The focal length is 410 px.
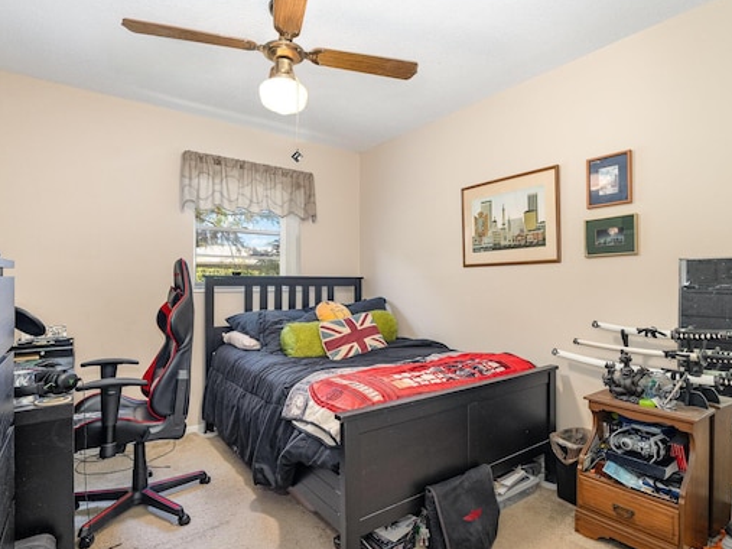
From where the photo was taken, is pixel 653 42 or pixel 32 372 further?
pixel 653 42

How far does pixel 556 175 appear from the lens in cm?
264

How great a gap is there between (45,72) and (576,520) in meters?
4.11

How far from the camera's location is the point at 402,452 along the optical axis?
1.78 meters

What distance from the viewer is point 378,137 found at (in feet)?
12.8

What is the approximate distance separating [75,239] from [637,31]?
3.75 m

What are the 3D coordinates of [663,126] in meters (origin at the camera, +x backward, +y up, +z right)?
(-2.18, 0.78, 1.57)

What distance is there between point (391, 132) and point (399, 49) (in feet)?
4.32

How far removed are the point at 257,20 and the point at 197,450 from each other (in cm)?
282

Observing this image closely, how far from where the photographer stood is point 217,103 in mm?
3168

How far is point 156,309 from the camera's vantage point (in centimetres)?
321

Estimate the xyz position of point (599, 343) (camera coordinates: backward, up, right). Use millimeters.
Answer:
(-2349, -395, 1341)

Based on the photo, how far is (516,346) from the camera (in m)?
2.85

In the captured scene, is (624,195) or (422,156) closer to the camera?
(624,195)

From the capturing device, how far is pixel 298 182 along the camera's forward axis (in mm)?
3865

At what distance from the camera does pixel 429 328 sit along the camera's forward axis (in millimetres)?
3521

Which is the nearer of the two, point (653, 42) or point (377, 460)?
point (377, 460)

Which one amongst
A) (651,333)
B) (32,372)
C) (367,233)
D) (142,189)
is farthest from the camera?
(367,233)

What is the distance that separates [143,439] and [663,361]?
2.72m

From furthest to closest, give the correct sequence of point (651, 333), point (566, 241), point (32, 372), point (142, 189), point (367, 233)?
point (367, 233), point (142, 189), point (566, 241), point (651, 333), point (32, 372)

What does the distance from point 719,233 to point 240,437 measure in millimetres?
2844

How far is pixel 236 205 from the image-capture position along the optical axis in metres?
3.51

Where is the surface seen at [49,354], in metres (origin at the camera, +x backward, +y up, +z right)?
(-2.38, -0.47, -1.83)
